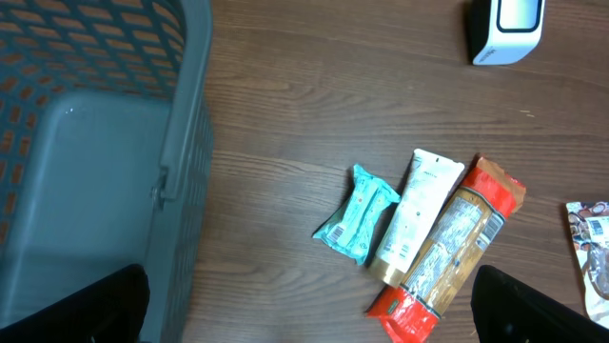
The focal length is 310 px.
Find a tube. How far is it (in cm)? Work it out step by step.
Position in the image: (436, 171)
Edges: (375, 276), (440, 156)
Apparent size = √((440 - 375)² + (276 - 156)²) = 136 px
True size ≈ 20.6 cm
Depth = focal length · true size / apparent size = 310 · 20.6 / 136 = 47.0 cm
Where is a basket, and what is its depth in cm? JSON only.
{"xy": [107, 139], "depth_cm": 43.7}
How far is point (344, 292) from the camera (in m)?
0.458
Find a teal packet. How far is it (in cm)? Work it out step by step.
Position in the image: (345, 232)
Edges: (337, 251), (379, 178)
Apparent size = √((379 - 337)² + (251 - 178)²) = 84 px
True size ≈ 12.1 cm
Depth = focal length · true size / apparent size = 310 · 12.1 / 84 = 44.7 cm
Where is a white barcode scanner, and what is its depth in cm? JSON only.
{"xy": [506, 20], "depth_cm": 46.4}
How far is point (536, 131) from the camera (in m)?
0.524
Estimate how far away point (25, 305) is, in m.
0.393
